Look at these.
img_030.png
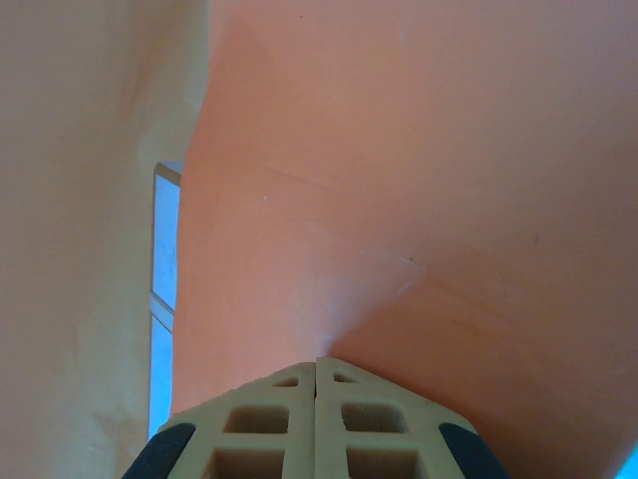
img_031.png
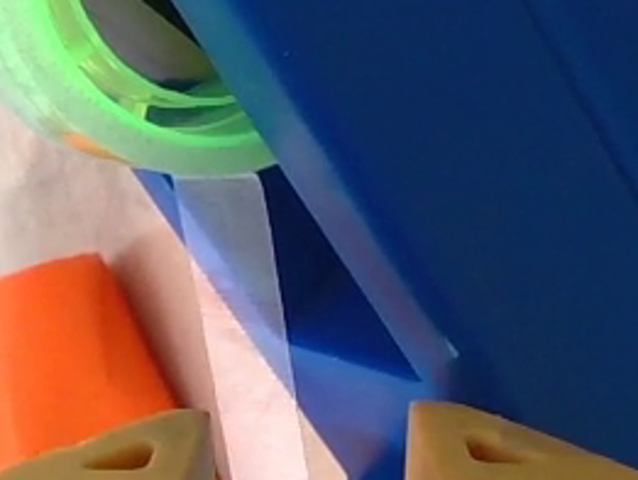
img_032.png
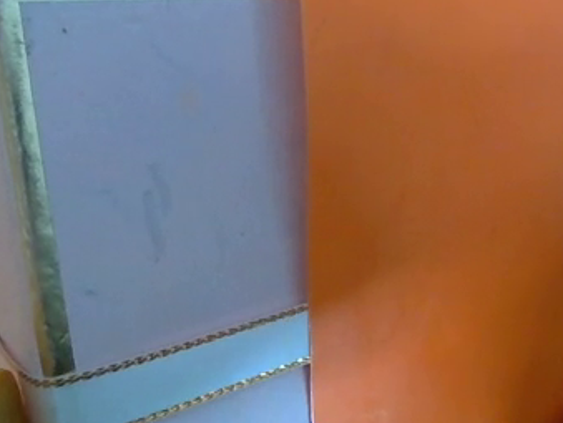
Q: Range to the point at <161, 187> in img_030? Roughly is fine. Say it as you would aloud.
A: fourteen centimetres
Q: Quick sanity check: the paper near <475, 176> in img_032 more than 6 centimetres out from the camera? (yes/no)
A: yes
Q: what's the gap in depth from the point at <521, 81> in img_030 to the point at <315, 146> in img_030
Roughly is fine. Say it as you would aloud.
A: three centimetres
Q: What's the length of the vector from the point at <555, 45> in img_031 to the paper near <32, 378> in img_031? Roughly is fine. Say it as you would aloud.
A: twenty-four centimetres
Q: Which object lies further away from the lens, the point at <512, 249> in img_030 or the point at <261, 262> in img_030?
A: the point at <261, 262> in img_030
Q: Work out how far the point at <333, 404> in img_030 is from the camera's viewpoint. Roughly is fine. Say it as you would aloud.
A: seven centimetres
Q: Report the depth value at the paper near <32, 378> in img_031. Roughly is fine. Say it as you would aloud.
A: twenty-nine centimetres
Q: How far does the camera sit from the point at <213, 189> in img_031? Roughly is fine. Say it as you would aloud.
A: ten centimetres
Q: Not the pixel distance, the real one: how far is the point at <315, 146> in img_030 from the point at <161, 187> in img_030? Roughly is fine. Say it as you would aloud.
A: eight centimetres
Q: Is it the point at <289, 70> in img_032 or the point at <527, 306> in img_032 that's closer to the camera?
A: the point at <289, 70> in img_032
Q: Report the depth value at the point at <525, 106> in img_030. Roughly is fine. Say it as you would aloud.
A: six centimetres
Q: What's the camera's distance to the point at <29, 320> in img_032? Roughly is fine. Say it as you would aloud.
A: nine centimetres
